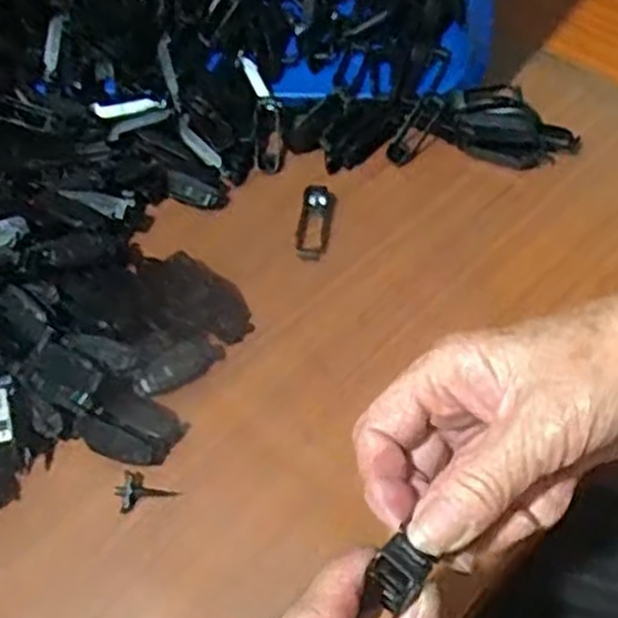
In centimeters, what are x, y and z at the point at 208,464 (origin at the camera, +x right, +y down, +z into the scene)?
(-5.5, 8.5, 45.3)

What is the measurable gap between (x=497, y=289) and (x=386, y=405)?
242 mm

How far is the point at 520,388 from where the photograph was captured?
272 millimetres

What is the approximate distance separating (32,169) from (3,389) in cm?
18.9

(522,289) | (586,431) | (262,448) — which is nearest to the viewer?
(586,431)

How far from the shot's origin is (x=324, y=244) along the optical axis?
1.753ft

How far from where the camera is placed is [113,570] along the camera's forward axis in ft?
1.378

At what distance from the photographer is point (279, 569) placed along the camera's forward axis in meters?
0.413

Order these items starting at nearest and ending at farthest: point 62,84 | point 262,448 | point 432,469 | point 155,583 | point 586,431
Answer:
point 586,431 → point 432,469 → point 155,583 → point 262,448 → point 62,84

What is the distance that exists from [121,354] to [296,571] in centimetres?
15.3

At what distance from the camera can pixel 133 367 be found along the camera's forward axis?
1.513 feet

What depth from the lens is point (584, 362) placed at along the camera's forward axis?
267 millimetres

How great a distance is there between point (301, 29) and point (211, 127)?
0.387 feet

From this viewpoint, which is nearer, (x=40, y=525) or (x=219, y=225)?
(x=40, y=525)

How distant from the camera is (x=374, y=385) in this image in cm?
47.6

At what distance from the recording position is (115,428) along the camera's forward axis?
1.490ft

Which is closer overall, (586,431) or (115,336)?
(586,431)

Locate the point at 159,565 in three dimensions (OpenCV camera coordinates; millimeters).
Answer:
(-75, 129, 419)

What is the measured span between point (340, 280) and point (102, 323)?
0.147m

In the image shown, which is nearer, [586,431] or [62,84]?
[586,431]

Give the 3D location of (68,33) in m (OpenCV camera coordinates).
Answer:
(-0.178, -0.203, 0.614)

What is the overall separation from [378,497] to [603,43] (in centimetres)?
51.5

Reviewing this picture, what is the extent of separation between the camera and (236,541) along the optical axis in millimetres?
425
